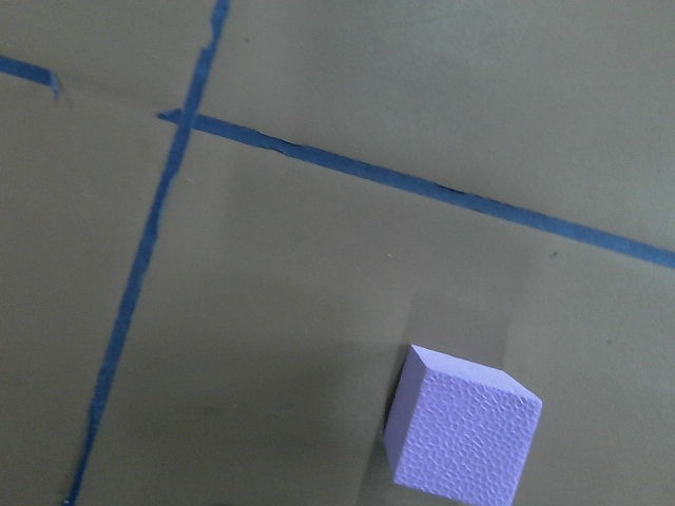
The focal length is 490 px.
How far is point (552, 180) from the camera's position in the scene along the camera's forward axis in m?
0.301

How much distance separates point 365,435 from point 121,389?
0.155 meters

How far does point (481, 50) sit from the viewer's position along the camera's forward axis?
0.985ft

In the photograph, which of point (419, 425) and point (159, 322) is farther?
point (159, 322)

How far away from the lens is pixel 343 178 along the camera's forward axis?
30.2cm

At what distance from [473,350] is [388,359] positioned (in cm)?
5.3

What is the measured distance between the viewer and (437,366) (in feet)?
0.843

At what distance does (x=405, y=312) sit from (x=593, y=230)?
126 millimetres

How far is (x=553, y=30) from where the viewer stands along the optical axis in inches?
11.79

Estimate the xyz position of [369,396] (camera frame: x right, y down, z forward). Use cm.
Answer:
(1.9, 9.1, 30.4)

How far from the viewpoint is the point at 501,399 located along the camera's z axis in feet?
0.798

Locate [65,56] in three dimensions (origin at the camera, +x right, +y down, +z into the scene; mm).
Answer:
(-170, -122, 303)

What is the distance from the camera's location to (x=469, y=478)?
243 millimetres

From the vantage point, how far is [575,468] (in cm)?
30.3

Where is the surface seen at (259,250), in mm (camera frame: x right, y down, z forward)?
(-49, -1, 303)

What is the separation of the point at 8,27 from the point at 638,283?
1.389 ft

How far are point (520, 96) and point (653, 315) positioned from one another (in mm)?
159

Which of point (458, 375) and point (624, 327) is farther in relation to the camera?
point (624, 327)

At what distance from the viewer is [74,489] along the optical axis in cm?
30.6

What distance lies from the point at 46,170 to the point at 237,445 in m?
0.209
